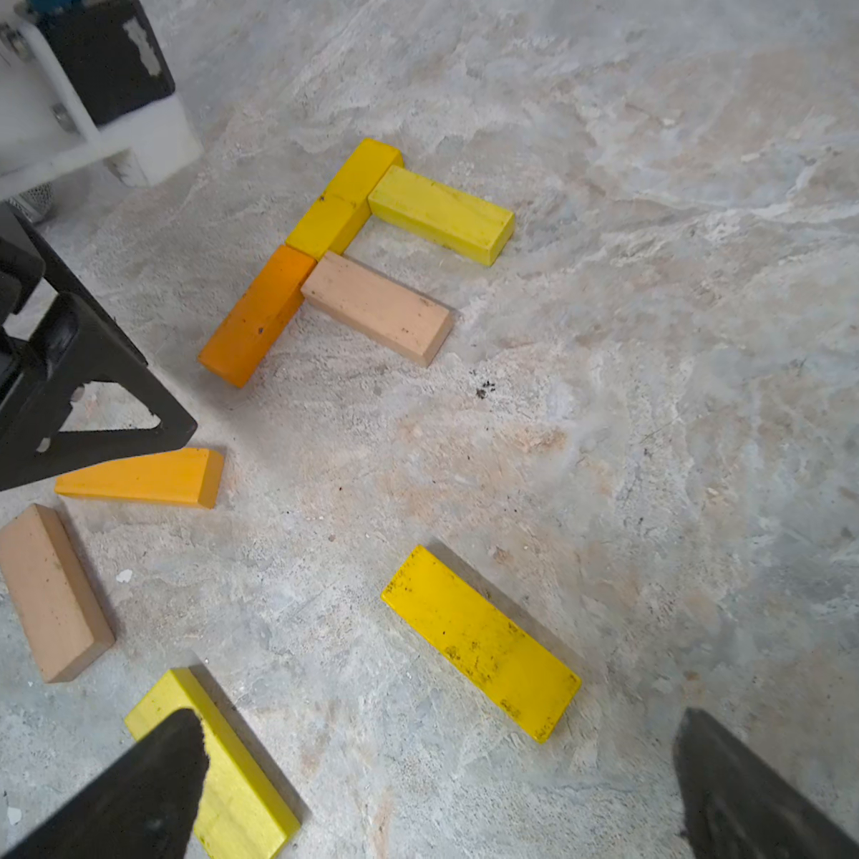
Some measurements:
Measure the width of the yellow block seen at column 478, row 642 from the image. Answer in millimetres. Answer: 30 millimetres
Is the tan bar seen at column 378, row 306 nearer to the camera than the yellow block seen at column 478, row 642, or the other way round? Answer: the yellow block
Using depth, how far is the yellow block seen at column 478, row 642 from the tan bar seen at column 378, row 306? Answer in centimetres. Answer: 18 centimetres
